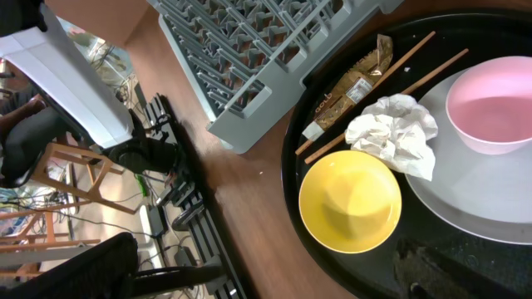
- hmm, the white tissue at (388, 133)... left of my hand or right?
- right
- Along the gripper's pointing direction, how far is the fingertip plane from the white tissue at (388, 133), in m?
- 0.211 m
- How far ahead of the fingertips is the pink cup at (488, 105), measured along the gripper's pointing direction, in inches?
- 7.7 in
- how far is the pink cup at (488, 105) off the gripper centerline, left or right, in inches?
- right 8.9 in
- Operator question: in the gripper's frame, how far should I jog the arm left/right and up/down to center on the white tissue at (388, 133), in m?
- right 0.138 m, down 0.038 m
